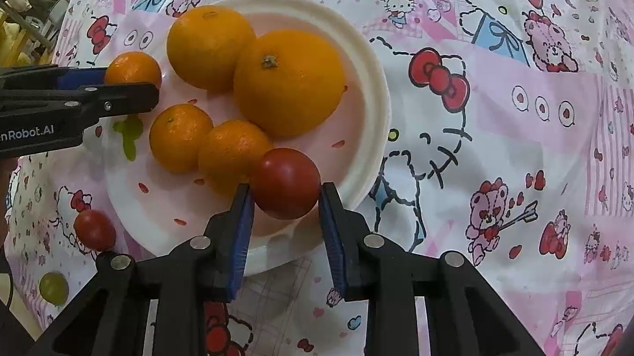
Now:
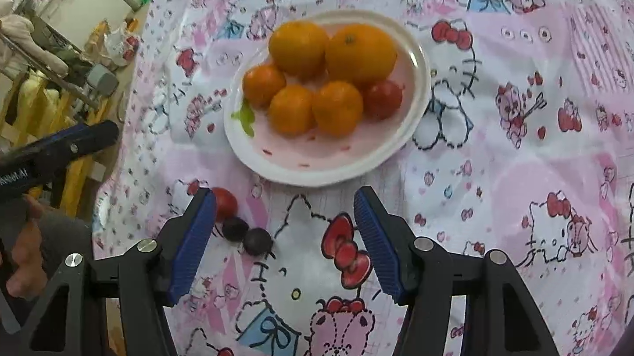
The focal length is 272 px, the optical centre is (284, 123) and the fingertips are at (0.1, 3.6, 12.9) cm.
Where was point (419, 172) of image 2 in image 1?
[322, 285]
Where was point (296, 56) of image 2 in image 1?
[197, 63]
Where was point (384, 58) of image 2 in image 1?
[315, 101]
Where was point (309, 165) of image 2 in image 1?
[186, 224]
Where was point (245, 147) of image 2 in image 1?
[118, 173]
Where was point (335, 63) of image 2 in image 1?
[242, 93]
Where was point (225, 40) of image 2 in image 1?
[140, 12]
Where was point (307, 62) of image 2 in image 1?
[211, 74]
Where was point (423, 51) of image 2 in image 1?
[389, 92]
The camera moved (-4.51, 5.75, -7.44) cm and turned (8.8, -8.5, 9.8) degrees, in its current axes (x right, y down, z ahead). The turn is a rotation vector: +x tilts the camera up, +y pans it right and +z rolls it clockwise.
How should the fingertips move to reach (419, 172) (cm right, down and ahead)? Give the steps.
Match in image 1: (322, 285)
Lens distortion: too large to triangulate
Depth by eye ≈ 17.4 cm
Right of the camera ≈ 9.6 cm
Down from the camera ≈ 3.5 cm
From the fingertips = (right, down, depth) - fingertips = (9.6, 3.5, 17.4) - (0.1, 3.6, 12.9) = (9.5, -0.1, 4.5) cm
Would closing now pinch that exact spot? no
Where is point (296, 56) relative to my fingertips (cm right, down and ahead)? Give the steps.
Match in image 1: (197, 63)
Lens distortion: small
With the camera's turn undone = (197, 63) rotated by (-8.8, 8.5, -9.8) degrees = (236, 118)
Shift in y = 118 - 56 = 62 px
Pixels from centre = 118 - 123 = -5 px
Depth = (focal length * move down - pixels from centre * move ahead) / shift = (272 * 5.75 - (-5) * (-7.44)) / 62 = (1564 - 37.2) / 62 = 1526.8 / 62 = 24.6 cm
Right of the camera = (x - centre x) * depth / focal length = (296 - 284) * 24.6 / 272 = 1.1 cm
Down from the camera = (y - centre y) * depth / focal length = (56 - 123) * 24.6 / 272 = -6.1 cm
From the fingertips = (right, down, depth) - fingertips = (1.1, -6.1, 24.6) - (0.1, 3.6, 12.9) = (1.0, -9.7, 11.7) cm
Would closing now pinch that exact spot? no
